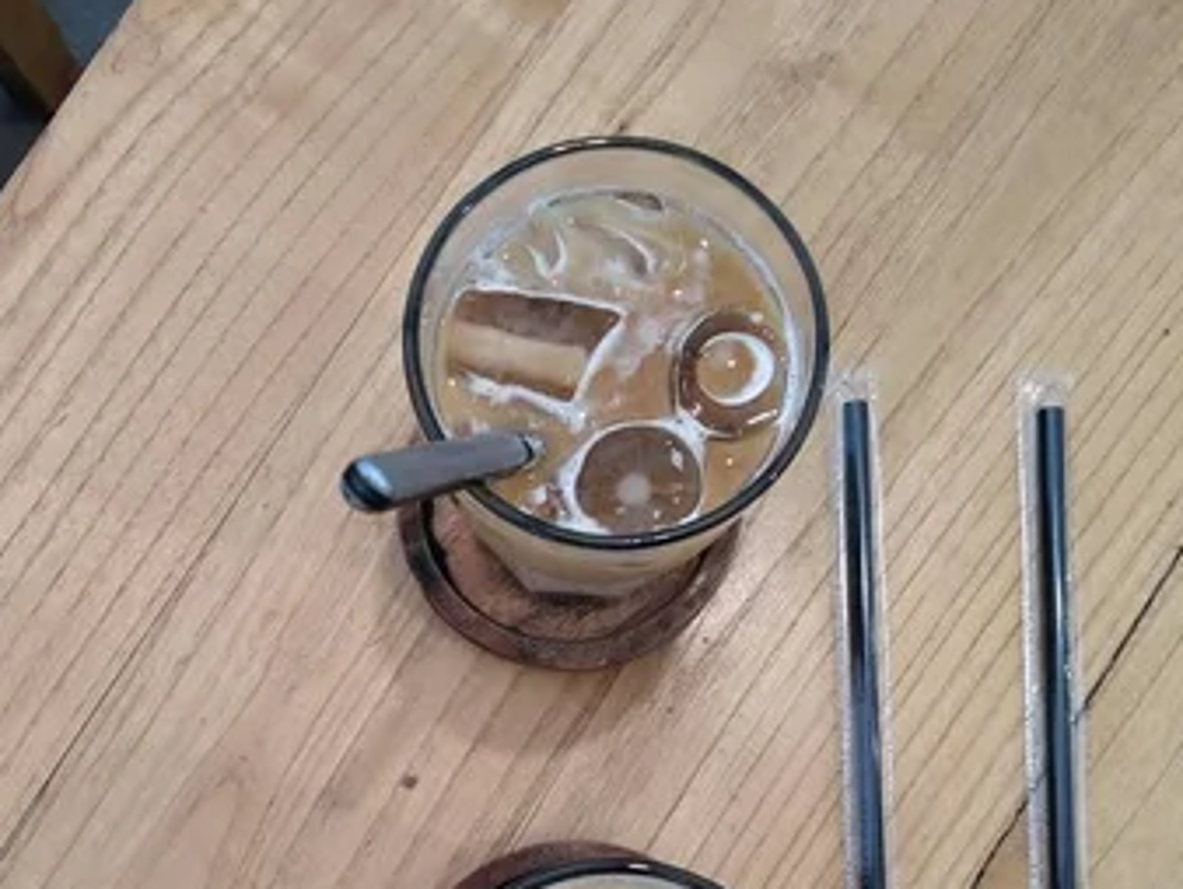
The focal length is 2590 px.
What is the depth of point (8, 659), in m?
0.651
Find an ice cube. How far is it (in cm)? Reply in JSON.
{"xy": [526, 337], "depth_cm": 63.0}
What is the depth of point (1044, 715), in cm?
65.5
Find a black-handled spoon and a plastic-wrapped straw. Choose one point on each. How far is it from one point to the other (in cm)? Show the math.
Black-handled spoon: at (435, 470), depth ~ 55.3 cm
Plastic-wrapped straw: at (1051, 775), depth ~ 65.3 cm
Gap across the image ~ 16.8 cm
Depth gap = 65.3 - 55.3 = 10.0 cm
Total distance = sqrt(gap across the image**2 + depth gap**2) = sqrt(16.8**2 + 10.0**2) = 19.6 cm
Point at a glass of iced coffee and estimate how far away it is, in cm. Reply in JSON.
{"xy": [617, 355], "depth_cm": 63.4}
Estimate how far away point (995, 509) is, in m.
0.662
